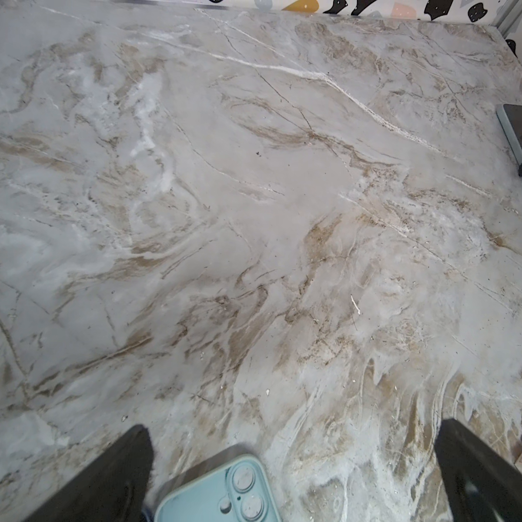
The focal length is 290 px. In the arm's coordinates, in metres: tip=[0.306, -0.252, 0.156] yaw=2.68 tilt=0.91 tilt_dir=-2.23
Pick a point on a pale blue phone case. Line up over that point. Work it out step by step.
Pale blue phone case: at (230, 495)
Spot straight below the gripper: (242, 428)
Error right in the image ≈ -0.006 m
Error up in the image ≈ -0.039 m
Image right, in the arm's axes = (cos(yaw), sin(yaw)) = (cos(2.68), sin(2.68)) = (-0.895, 0.445)
Image up, in the arm's axes = (-sin(yaw), cos(yaw)) = (-0.445, -0.895)
Move = error right × image right + error up × image up = -0.006 × (-0.895, 0.445) + (-0.039) × (-0.445, -0.895) = (0.023, 0.032) m
Goal = tip + move = (0.306, -0.252) + (0.023, 0.032) = (0.329, -0.220) m
Distance to move = √(0.023² + 0.032²) = 0.039 m
Already lined up (within 0.02 m)? 0.039 ≥ 0.02, so no
